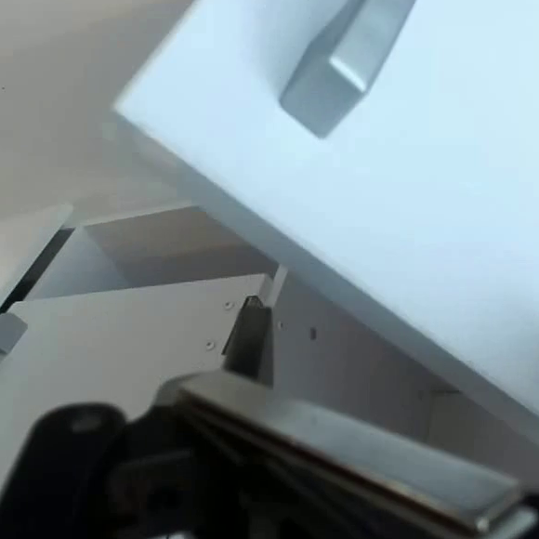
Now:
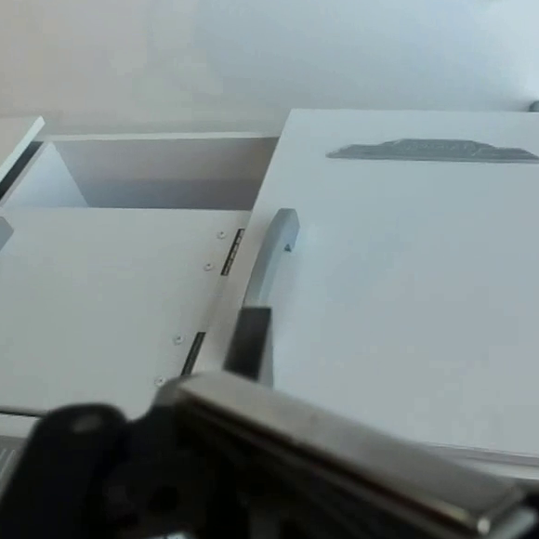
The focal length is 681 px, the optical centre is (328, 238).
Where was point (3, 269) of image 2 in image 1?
[9, 371]
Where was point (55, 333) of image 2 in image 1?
hidden
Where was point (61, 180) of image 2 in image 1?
[97, 265]
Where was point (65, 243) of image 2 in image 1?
[72, 334]
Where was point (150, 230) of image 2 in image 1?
[155, 308]
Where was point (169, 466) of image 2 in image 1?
on the gripper
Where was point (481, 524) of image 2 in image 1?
on the gripper
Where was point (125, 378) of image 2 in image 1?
hidden
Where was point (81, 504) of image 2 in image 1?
on the gripper
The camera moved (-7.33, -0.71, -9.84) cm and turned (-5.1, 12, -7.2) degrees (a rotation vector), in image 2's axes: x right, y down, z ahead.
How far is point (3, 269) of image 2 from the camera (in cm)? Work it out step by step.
Same point in image 1: (9, 371)
Lens distortion: small
Corrected for the turn = (9, 371) rotated by (5.1, -12, 7.2) degrees = (-194, 267)
Shift in x = -194 - 3 = -197 px
Pixels from centre = -194 - 328 = -522 px
Depth = (focal length * move right - pixels from centre * move ahead) / shift = (681 * (-7.33) - (-522) * (-9.84)) / (-197) = (-4991.73 - 5136.48) / (-197) = -10128.21 / (-197) = 51.4 cm
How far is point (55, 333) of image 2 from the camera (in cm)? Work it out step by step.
Same point in image 1: hidden, so can't triangulate
Estimated depth ≈ 46.0 cm
